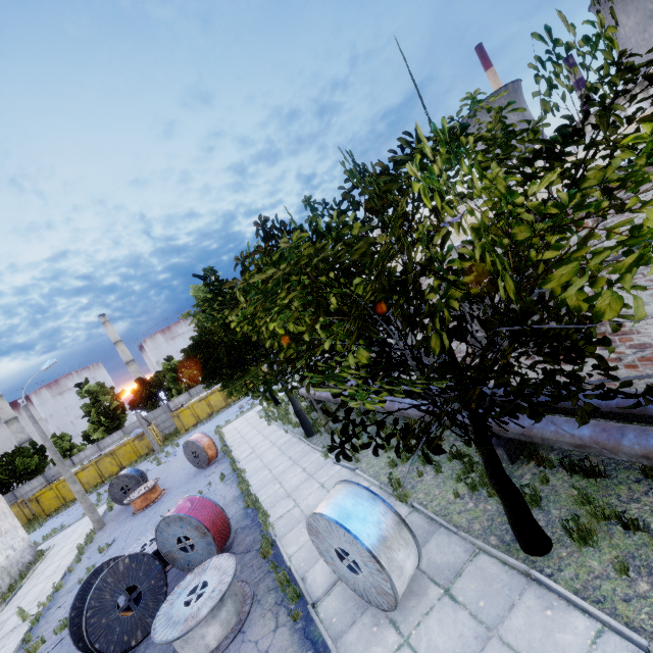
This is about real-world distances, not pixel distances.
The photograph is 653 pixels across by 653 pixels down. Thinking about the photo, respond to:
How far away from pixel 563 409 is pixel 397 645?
5433mm

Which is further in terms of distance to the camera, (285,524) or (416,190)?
(285,524)

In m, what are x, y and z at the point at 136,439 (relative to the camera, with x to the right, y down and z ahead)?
(-20.51, 12.15, 35.19)

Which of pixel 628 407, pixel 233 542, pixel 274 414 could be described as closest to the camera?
pixel 628 407

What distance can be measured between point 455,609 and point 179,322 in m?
76.1

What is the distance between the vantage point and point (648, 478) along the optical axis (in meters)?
5.73

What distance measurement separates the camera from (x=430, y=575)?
611 cm

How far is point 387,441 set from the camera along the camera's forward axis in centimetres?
464

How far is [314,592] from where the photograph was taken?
7125 mm

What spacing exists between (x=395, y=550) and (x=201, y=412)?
120 ft

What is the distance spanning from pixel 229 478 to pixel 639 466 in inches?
616

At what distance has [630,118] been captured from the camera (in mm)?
3217

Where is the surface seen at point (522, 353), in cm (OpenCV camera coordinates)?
(348, 48, 578)

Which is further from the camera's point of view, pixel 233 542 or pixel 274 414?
pixel 274 414

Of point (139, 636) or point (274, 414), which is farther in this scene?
point (274, 414)

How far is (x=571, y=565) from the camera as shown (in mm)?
5086

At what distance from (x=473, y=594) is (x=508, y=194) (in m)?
6.23

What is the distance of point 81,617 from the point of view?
327 inches

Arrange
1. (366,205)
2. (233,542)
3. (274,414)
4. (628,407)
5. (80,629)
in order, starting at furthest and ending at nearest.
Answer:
(274,414) → (233,542) → (80,629) → (366,205) → (628,407)

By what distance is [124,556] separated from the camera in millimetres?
8852

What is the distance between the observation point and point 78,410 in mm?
63469

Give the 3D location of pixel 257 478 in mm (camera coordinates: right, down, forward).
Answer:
(-3077, 6769, 14586)

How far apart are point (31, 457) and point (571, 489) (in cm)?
5418
